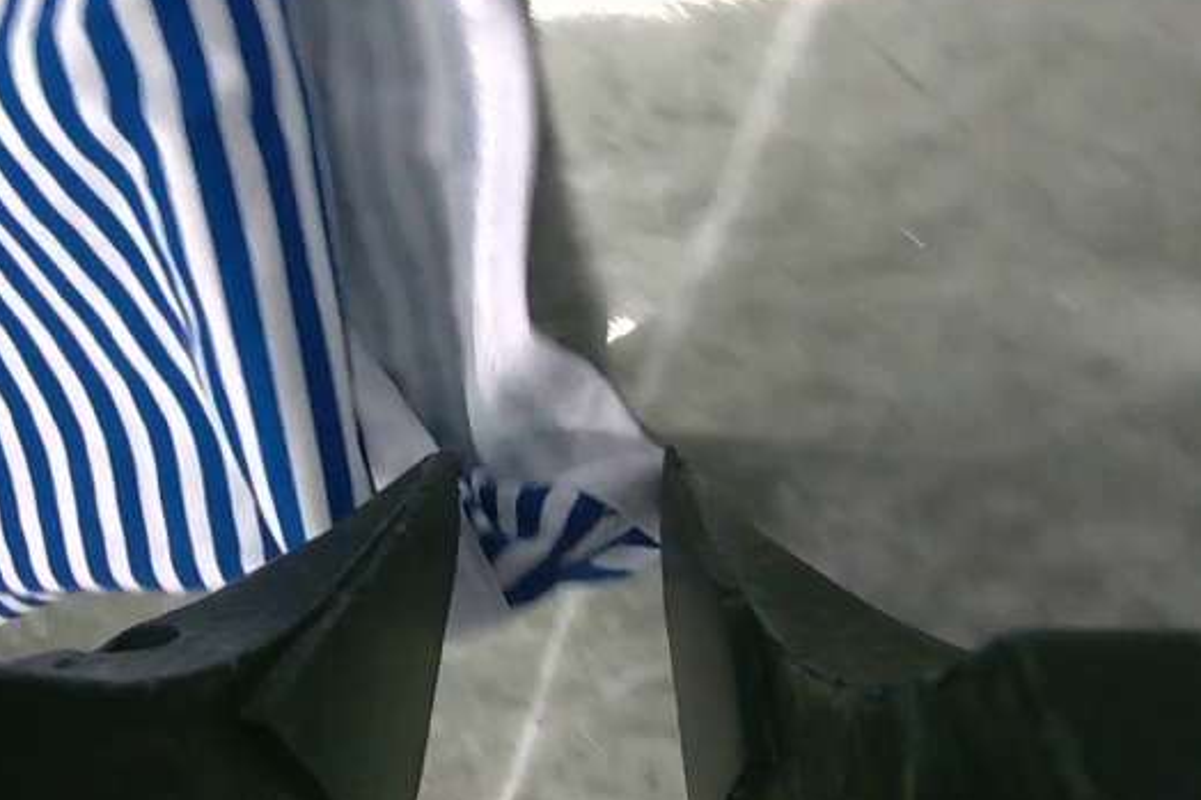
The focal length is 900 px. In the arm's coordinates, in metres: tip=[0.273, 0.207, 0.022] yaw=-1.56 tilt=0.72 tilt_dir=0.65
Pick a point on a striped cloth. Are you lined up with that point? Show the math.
Striped cloth: at (186, 83)
Going straight down, the gripper lands at: (570, 468)
Offset right in the image ≈ -0.050 m
Offset up in the image ≈ 0.063 m
Image right, in the arm's axes = (cos(yaw), sin(yaw)) = (cos(-1.56), sin(-1.56)) = (0.011, -1.000)
Image up, in the arm's axes = (-sin(yaw), cos(yaw)) = (1.000, 0.011)
Move = offset right · image right + offset up · image up = -0.050 · (0.011, -1.000) + 0.063 · (1.000, 0.011) = (0.062, 0.051) m
Goal = tip + move = (0.273, 0.207) + (0.062, 0.051) = (0.335, 0.258) m
Distance to move = √(0.062² + 0.051²) = 0.080 m
Lined up (within 0.02 m)? 0.080 ≥ 0.02, so no
